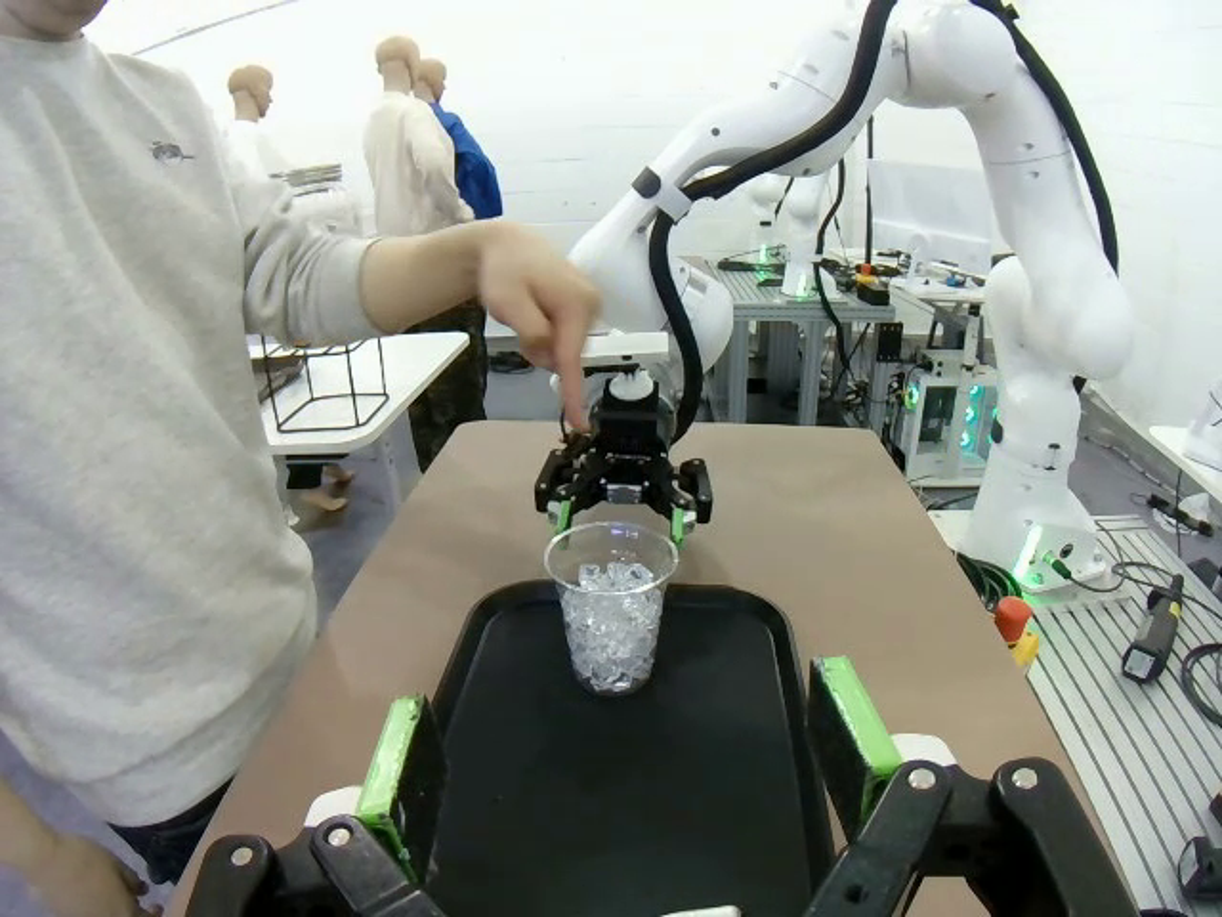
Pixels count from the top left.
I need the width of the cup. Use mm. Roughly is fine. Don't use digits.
seventy-three millimetres
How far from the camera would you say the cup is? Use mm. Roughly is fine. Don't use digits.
four hundred forty-nine millimetres
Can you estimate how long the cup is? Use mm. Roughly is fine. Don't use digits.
one hundred twenty-one millimetres
